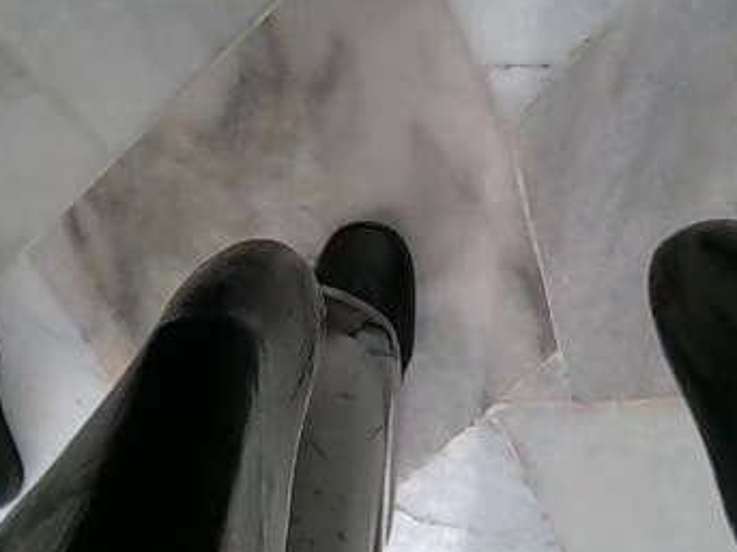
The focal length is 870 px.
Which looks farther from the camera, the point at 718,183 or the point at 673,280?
the point at 718,183

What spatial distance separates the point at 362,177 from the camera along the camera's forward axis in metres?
0.624

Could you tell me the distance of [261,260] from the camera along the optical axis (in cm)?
9.2

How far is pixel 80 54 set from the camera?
62.0cm

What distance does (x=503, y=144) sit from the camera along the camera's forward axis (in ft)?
2.021

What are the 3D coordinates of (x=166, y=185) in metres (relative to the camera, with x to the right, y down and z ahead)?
(-0.149, -0.067, 0.632)

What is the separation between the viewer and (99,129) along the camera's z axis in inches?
24.74

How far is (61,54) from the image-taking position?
620 mm

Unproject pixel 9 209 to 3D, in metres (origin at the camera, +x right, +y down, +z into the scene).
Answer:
(-0.270, -0.051, 0.642)

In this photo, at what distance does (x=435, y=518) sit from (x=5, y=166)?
416 millimetres

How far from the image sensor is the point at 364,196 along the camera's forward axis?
626 mm

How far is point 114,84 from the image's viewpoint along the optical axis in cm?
62.2

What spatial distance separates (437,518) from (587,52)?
0.359 meters

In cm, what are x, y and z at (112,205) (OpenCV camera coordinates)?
(-19.0, -5.3, 63.7)

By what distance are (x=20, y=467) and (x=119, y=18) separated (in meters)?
0.347

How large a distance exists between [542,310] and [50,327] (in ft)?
1.209

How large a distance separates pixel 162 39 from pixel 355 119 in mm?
152

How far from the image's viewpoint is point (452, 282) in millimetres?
632

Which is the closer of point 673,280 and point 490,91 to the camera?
point 673,280

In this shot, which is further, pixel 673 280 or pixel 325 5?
pixel 325 5

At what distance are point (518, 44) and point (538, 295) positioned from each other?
0.590ft
